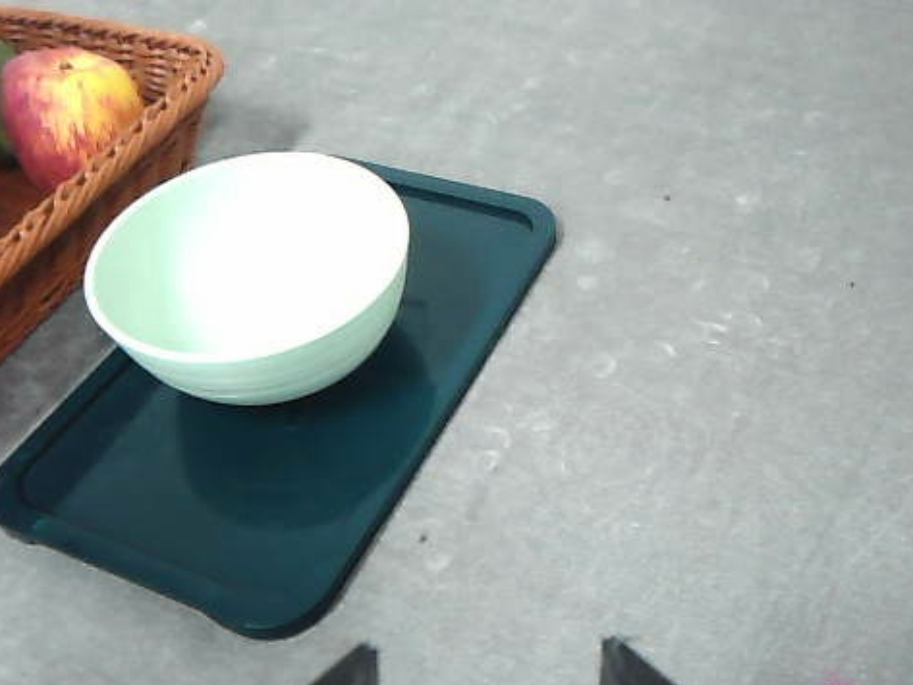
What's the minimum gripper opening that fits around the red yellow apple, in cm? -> 6.4
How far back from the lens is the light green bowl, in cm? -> 41.6
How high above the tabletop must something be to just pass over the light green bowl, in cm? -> 6.3
